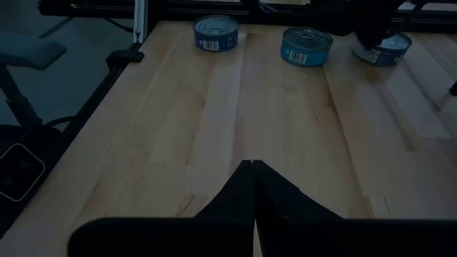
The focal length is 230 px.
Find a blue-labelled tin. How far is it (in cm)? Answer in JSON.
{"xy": [307, 43], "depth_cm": 38.6}
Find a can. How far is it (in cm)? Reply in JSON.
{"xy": [384, 56], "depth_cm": 39.0}
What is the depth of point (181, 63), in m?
0.403
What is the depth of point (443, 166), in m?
0.260
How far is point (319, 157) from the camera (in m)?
0.268
